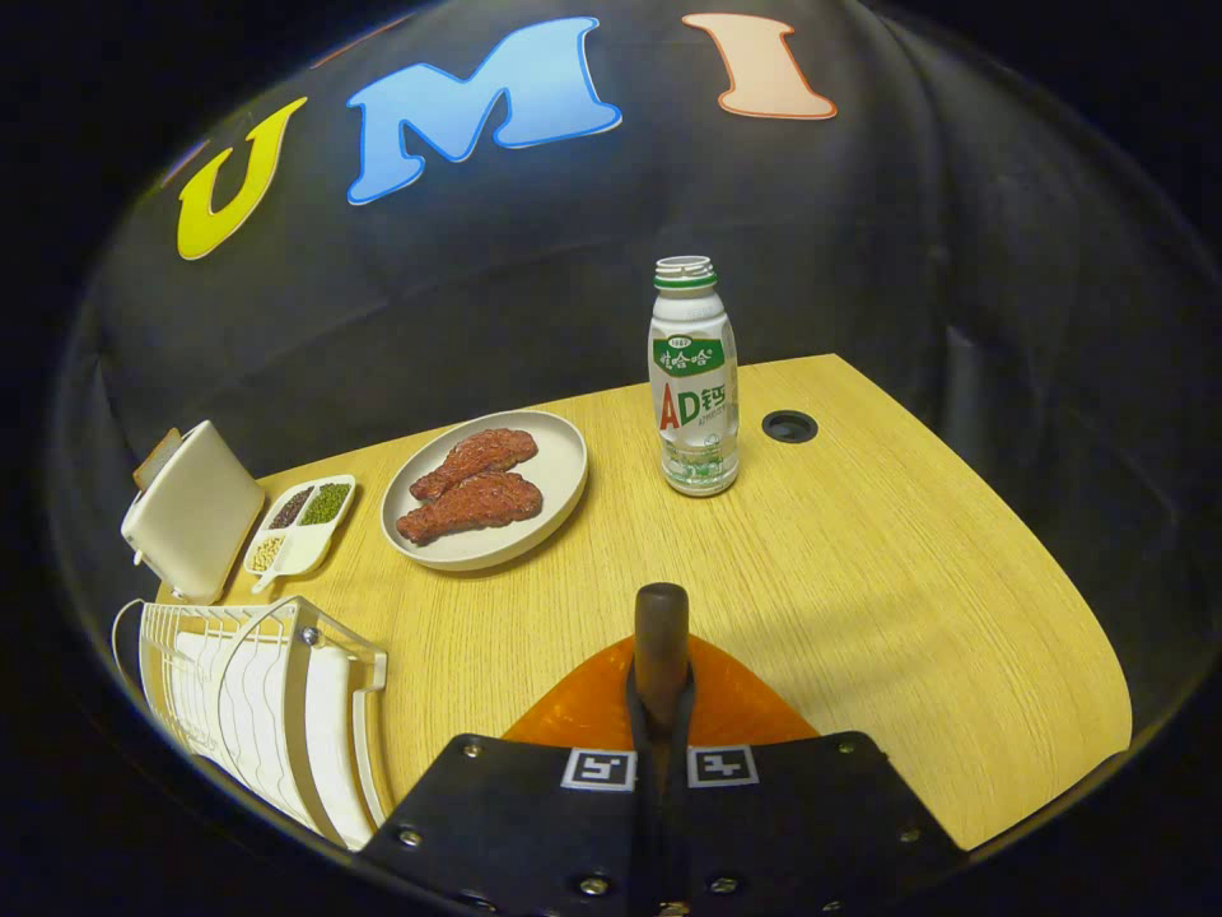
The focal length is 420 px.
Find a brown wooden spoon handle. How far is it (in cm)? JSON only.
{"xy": [661, 637], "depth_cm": 10.0}
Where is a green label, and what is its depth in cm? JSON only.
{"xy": [695, 375], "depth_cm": 24.4}
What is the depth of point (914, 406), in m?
0.64
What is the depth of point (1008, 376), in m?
0.44
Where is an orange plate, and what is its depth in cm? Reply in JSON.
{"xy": [588, 711], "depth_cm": 9.0}
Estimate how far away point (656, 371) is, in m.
0.25
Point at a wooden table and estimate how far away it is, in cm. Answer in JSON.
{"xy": [920, 599], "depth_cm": 21.9}
